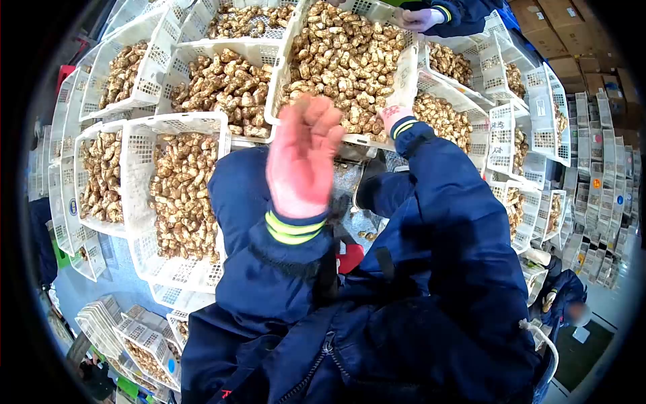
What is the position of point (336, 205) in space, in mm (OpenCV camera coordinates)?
(-7, 12, 836)

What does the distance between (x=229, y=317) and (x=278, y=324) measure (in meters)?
0.069

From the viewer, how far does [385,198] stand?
23.06 inches

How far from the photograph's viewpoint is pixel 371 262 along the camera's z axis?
456mm

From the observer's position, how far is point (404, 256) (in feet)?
1.396

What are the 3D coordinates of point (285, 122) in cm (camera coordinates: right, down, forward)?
(-5.6, -8.4, 20.4)

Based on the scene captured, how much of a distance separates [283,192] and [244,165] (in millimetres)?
134

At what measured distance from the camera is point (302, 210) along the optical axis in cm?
21.6

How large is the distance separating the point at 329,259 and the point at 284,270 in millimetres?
198

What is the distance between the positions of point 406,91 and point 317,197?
0.456m

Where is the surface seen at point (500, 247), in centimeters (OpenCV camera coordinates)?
(21.8, 6.1, 21.0)

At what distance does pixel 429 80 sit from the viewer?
67.0 cm

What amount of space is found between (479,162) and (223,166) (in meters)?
0.979

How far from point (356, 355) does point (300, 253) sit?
120 mm

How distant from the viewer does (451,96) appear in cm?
69.7

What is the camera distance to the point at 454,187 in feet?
0.967

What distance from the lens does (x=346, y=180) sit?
0.817 m

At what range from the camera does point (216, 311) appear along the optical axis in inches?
8.80
